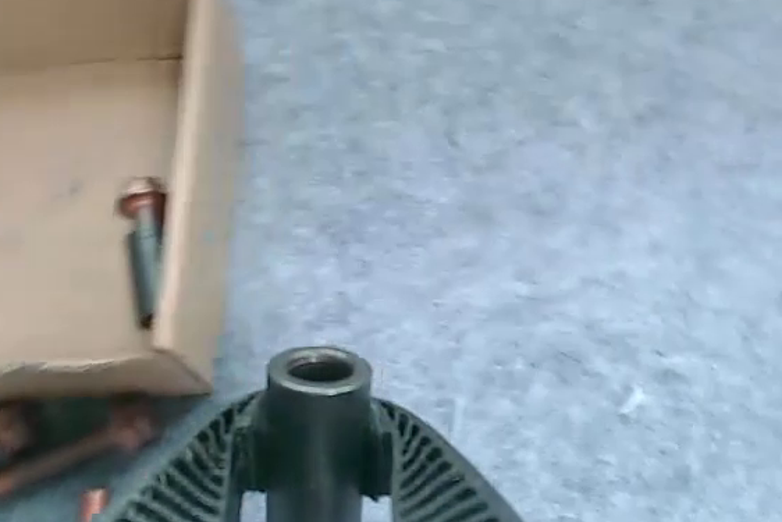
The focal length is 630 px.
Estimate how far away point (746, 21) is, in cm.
27.0
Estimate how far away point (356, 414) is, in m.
0.109
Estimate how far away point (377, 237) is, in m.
0.242
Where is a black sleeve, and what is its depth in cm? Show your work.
Location: (315, 476)
Opposite edges: (250, 460), (382, 446)
Size in pixels = √((382 - 250)² + (460 - 446)²) = 133 px
Actual size ≈ 2.4 cm
Distance from the camera = focal length × actual size / size in pixels = 630 × 2.4 / 133 = 11.4 cm
